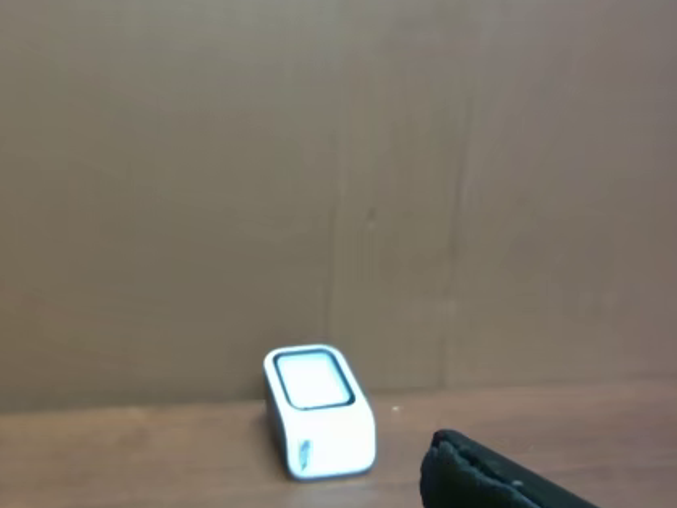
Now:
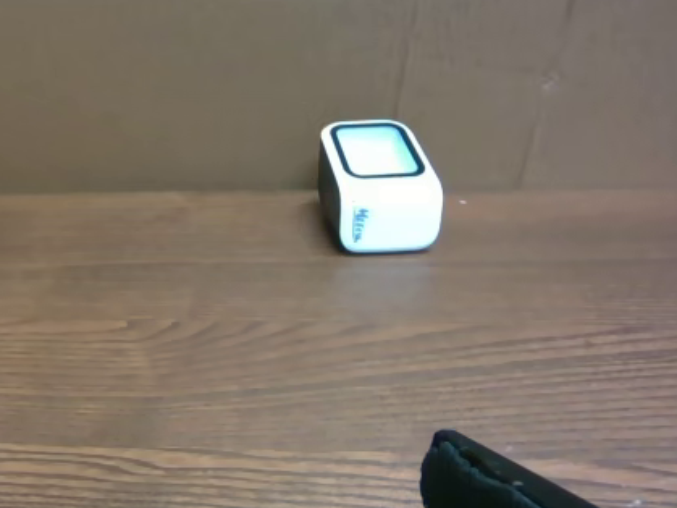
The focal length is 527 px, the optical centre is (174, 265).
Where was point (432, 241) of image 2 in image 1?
[371, 464]
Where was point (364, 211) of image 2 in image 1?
[307, 442]
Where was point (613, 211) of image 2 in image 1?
[522, 412]
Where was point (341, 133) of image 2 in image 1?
[282, 361]
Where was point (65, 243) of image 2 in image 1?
[34, 478]
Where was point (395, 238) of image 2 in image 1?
[337, 465]
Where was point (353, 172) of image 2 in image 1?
[294, 404]
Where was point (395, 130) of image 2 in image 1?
[327, 356]
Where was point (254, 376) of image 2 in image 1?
out of view
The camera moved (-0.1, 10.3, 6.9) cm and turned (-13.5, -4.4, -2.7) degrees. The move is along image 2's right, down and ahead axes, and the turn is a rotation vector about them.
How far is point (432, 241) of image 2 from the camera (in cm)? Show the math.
In image 1: (371, 464)
Lens distortion: small
With the camera's turn undone = (371, 464) rotated by (13.5, 4.4, 2.7) degrees = (399, 345)
Shift in y = 345 - 241 = 104 px
Pixels from centre = 345 - 265 = 80 px
Depth = (focal length * move down - pixels from centre * move ahead) / shift = (527 * 10.3 - 80 * 6.9) / 104 = (5428.1 - 552) / 104 = 4876.1 / 104 = 46.9 cm
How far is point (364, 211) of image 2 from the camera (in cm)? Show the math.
In image 1: (307, 442)
Lens distortion: small
With the camera's turn undone = (307, 442) rotated by (13.5, 4.4, 2.7) degrees = (338, 321)
Shift in y = 321 - 211 = 110 px
Pixels from centre = 321 - 265 = 56 px
Depth = (focal length * move down - pixels from centre * move ahead) / shift = (527 * 10.3 - 56 * 6.9) / 110 = (5428.1 - 386.4) / 110 = 5041.7 / 110 = 45.8 cm
